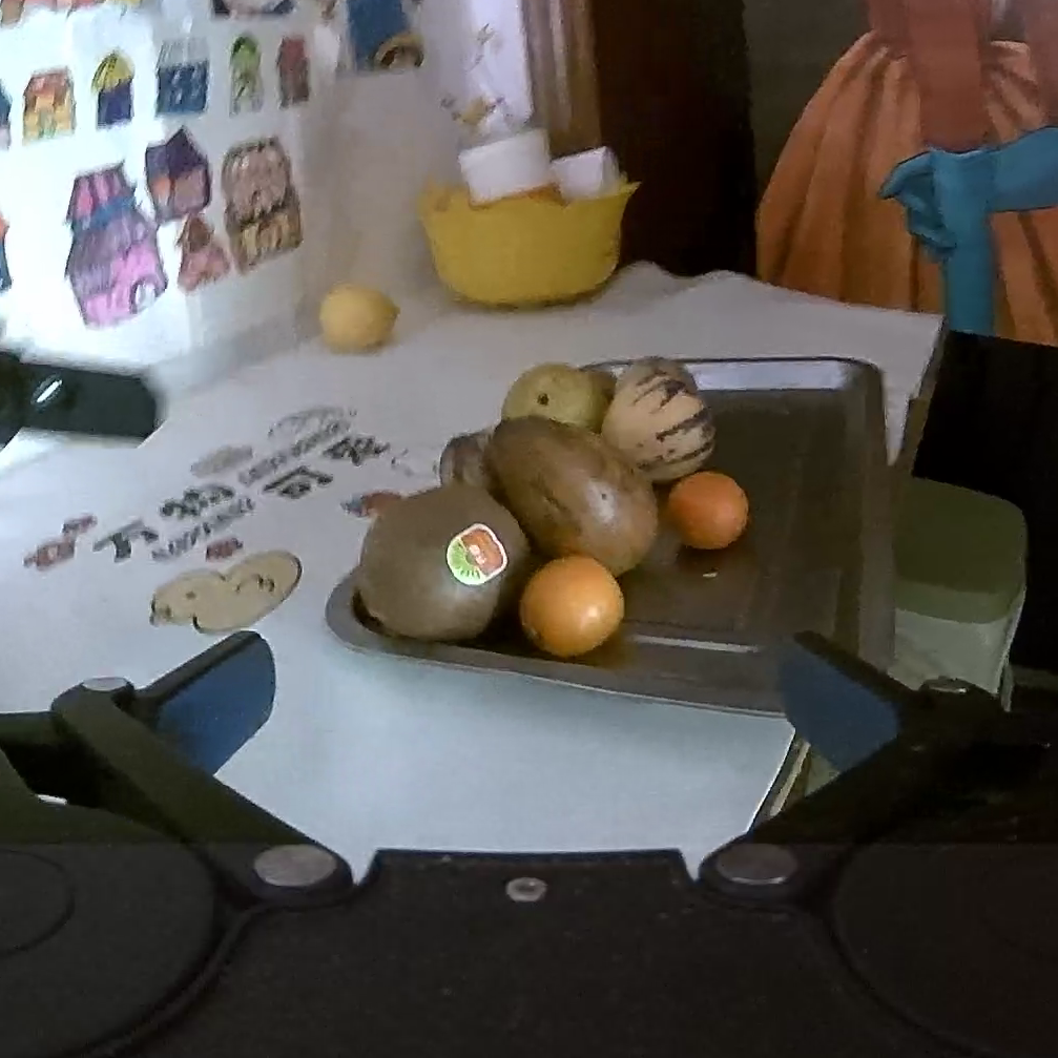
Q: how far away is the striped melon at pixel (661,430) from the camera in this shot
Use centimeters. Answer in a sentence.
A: The camera sees the striped melon at pixel (661,430) at a depth of 35.5 cm.
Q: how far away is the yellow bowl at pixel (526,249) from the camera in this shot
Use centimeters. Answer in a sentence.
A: The camera sees the yellow bowl at pixel (526,249) at a depth of 65.3 cm.
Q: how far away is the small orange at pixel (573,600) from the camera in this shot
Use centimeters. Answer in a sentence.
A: The camera sees the small orange at pixel (573,600) at a depth of 26.0 cm.
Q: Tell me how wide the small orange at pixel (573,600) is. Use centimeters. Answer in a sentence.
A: The small orange at pixel (573,600) is approximately 3.6 cm in width.
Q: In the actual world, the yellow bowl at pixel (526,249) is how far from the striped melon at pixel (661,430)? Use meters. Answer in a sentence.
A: The vector from the yellow bowl at pixel (526,249) to the striped melon at pixel (661,430) has a length of 0.344 m.
